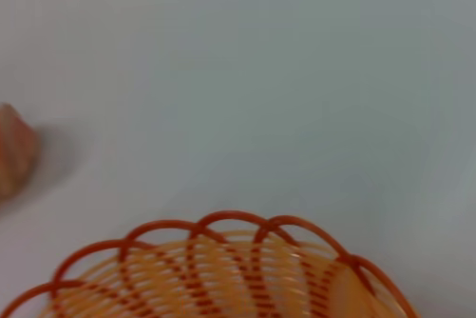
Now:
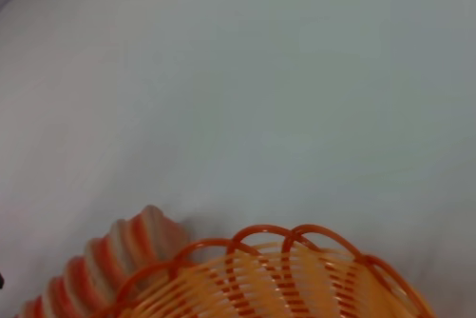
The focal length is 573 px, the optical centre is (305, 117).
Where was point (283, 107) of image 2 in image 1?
[159, 51]
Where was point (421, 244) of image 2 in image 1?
[232, 183]
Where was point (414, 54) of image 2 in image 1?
[282, 34]
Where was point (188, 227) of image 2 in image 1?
[40, 134]
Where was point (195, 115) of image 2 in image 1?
[77, 40]
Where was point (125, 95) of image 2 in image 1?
[18, 7]
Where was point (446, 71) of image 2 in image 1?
[300, 53]
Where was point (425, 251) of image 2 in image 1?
[232, 189]
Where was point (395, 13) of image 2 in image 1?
out of view
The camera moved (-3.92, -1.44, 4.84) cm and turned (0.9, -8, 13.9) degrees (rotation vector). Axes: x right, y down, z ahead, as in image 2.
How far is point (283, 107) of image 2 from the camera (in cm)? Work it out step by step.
Match in image 1: (159, 51)
Lens distortion: small
Corrected for the turn = (159, 51) rotated by (-0.9, 8, -13.9) degrees = (231, 88)
Parallax in x = 231 - 283 = -52 px
Pixels from centre = 231 - 305 = -74 px
Depth = (focal length · move right - pixels from centre · move ahead) / parallax = (573 · (-3.92) - (-74) · 4.84) / (-52) = (-2246.16 - (-358.16)) / (-52) = -1888 / (-52) = 36.3 cm
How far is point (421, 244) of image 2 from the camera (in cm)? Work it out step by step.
Match in image 1: (232, 183)
Lens distortion: small
Corrected for the turn = (232, 183) rotated by (-0.9, 8, -13.9) degrees = (331, 198)
Parallax in x = 331 - 421 = -90 px
Pixels from centre = 331 - 305 = 26 px
Depth = (focal length · move right - pixels from centre · move ahead) / parallax = (573 · (-3.92) - 26 · 4.84) / (-90) = (-2246.16 - 125.84) / (-90) = -2372 / (-90) = 26.4 cm
